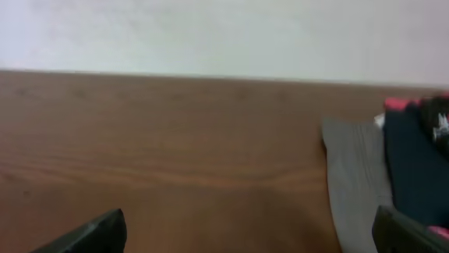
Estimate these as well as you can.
(1) Tapping the black fabric at (430, 181) on its left edge sends it which way, away from the centre or toward the centre of the image? Format: JSON
Solution: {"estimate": "away from the centre"}
(2) Would the cloth at (359, 188) be cut away before the middle if you cropped the photo bit by bit from its right side? Format: JSON
Solution: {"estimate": "yes"}
(3) If the cloth at (359, 188) swapped spots with whatever lies at the centre of the frame, would the cloth at (359, 188) head right or left? Format: JSON
Solution: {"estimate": "left"}
